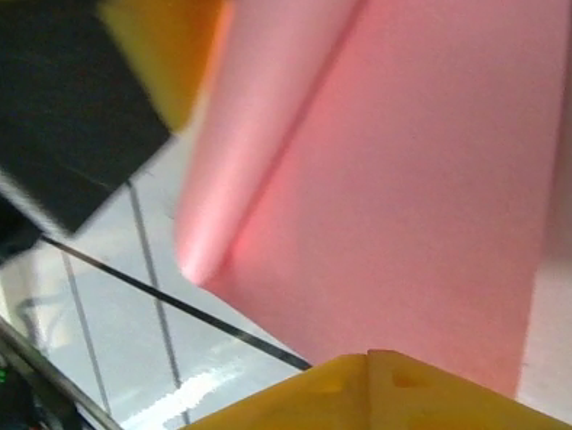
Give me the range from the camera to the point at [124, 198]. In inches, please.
8.7 inches

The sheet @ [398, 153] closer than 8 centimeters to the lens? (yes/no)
no

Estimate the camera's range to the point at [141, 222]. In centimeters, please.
21.5 centimeters

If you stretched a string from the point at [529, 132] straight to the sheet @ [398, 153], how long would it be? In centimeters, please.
2.8 centimeters

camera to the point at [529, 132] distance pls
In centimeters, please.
8.6 centimeters

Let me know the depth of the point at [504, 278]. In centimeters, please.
9.8 centimeters

